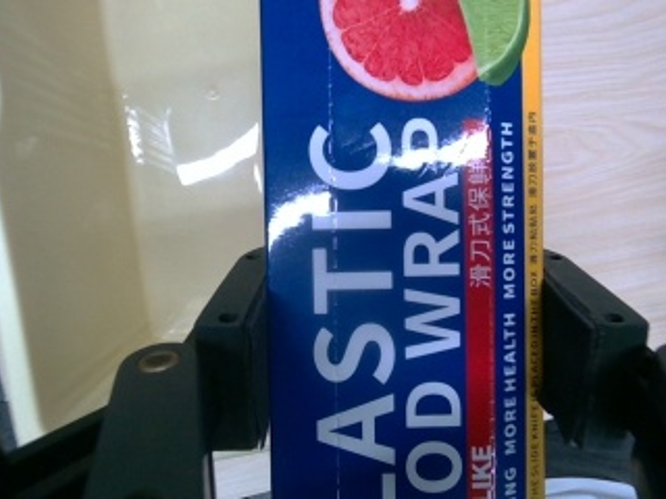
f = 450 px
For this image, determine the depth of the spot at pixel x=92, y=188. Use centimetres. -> Around 28.3 cm
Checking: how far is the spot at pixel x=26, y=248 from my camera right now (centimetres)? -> Around 21.0 cm
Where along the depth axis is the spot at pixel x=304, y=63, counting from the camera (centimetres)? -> Around 8.1 cm
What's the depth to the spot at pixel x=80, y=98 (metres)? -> Around 0.282 m
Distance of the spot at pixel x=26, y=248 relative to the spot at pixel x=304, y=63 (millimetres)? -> Around 188 mm
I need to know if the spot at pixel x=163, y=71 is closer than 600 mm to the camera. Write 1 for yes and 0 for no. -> 1
